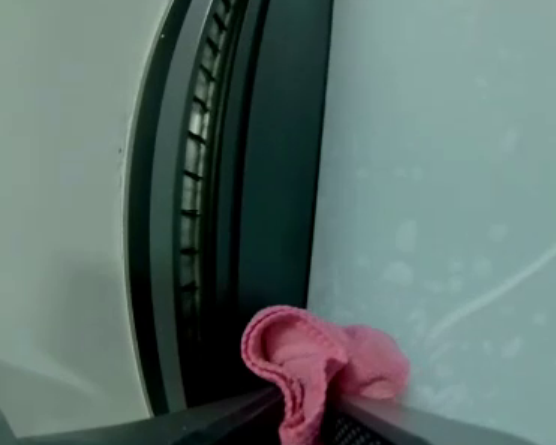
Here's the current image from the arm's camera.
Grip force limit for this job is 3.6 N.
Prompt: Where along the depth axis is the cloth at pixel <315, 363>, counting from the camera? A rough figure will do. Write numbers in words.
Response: Eighty-six millimetres.

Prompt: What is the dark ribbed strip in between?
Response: two pale surfaces

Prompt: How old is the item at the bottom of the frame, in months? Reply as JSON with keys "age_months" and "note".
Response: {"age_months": null, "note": "can't tell age from a photo"}

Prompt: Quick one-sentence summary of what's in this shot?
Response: A close-up of a bunched pink cloth at the gripper, with a pale, smudged surface on the right and a curved dark strip with a ribbed slot beside a pale panel on the left.

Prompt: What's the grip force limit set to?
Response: 3.6 N

